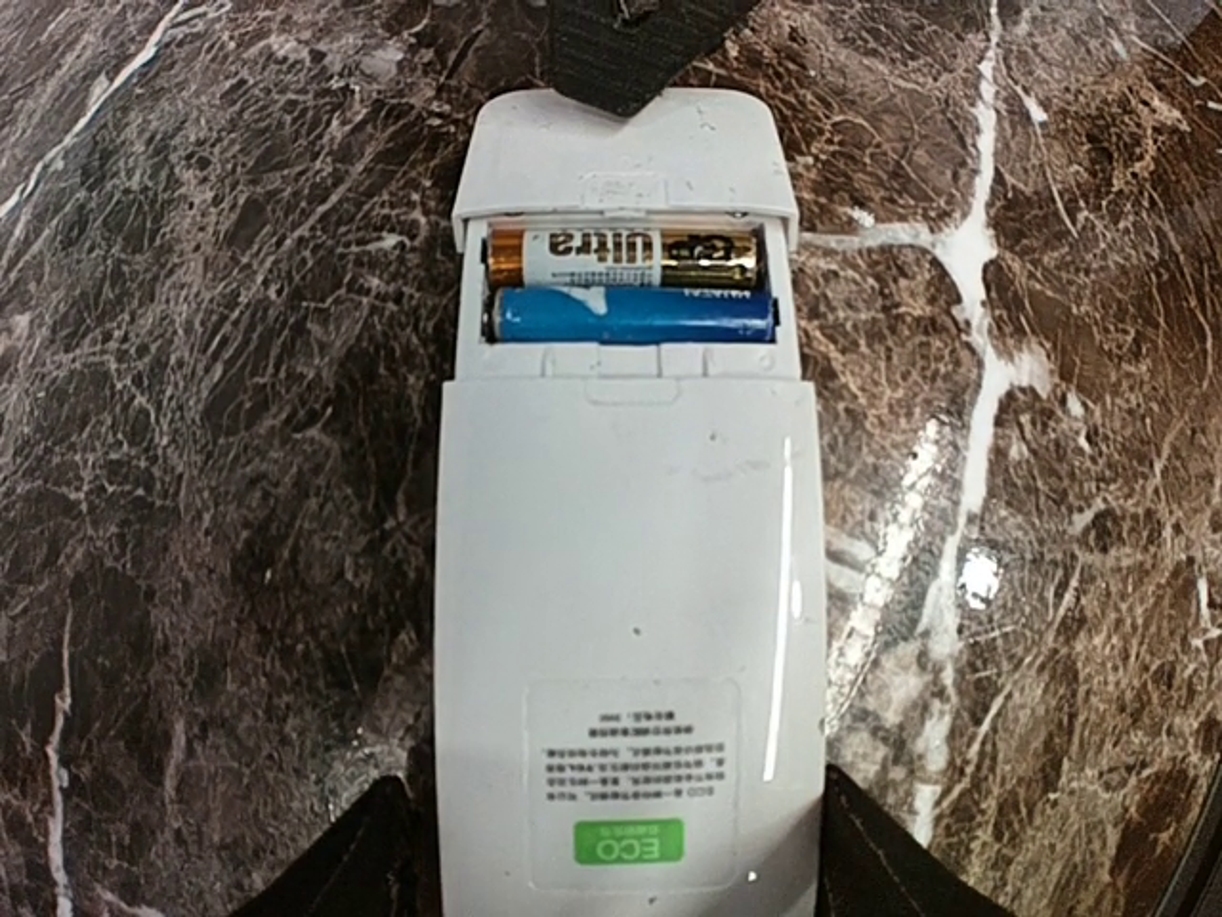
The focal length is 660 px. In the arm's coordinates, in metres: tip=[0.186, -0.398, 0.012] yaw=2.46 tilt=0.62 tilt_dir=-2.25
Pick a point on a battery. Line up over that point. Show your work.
Battery: pixel (604, 256)
Spot straight below the gripper: (610, 808)
Error right in the picture: about 0.000 m
Error up in the picture: about 0.084 m
Picture right, in the arm's axes = (cos(yaw), sin(yaw)) = (cos(2.46), sin(2.46)) = (-0.777, 0.630)
Picture up, in the arm's axes = (-sin(yaw), cos(yaw)) = (-0.630, -0.777)
Move = error right * picture right + error up * picture up = 0.000 * (-0.777, 0.630) + 0.084 * (-0.630, -0.777) = (-0.053, -0.065) m
Target = tip + move = (0.186, -0.398) + (-0.053, -0.065) = (0.133, -0.463) m
Distance to move = sqrt((-0.053)^2 + (-0.065)^2) = 0.084 m
Lined up before moving (within 0.02 m)? 0.084 >= 0.02, so no
